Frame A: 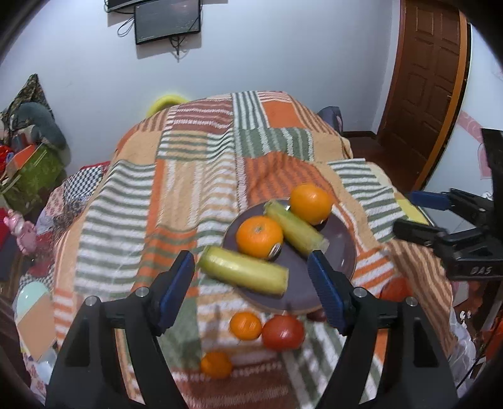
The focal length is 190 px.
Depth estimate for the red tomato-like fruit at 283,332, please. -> Approximately 16.1 cm.
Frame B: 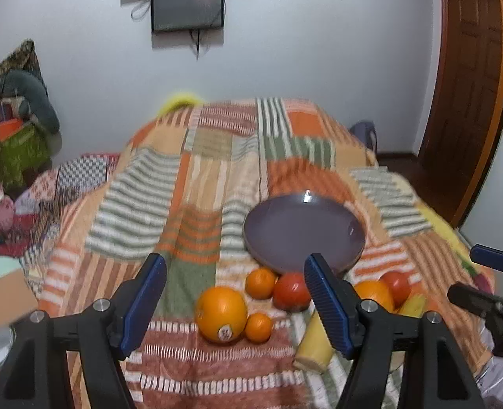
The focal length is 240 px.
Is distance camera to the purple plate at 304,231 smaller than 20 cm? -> No.
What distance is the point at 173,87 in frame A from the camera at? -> Estimated at 102.0 cm.
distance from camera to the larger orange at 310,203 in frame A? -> That's 26.4 cm.
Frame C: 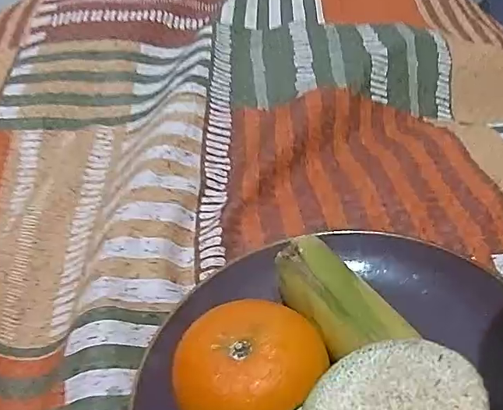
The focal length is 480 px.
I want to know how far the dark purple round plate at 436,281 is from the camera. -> It's about 22.0 cm away.
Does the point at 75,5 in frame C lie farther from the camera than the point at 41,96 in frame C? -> Yes.
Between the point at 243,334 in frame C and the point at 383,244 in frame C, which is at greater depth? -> The point at 383,244 in frame C is the farther one.
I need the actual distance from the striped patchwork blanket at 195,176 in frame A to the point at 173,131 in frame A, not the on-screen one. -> Looks like 16.5 cm.
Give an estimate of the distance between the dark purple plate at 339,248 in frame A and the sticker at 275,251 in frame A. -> Around 10.2 cm.
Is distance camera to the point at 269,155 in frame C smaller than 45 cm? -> Yes.
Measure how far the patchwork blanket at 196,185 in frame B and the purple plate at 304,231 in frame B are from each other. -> My estimate is 23.0 cm.
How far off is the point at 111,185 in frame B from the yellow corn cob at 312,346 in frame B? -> I get 40.3 cm.
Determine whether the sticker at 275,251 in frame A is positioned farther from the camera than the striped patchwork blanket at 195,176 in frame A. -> No.
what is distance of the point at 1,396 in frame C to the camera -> It's 21.2 cm away.
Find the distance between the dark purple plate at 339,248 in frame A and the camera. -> Roughly 26.1 cm.
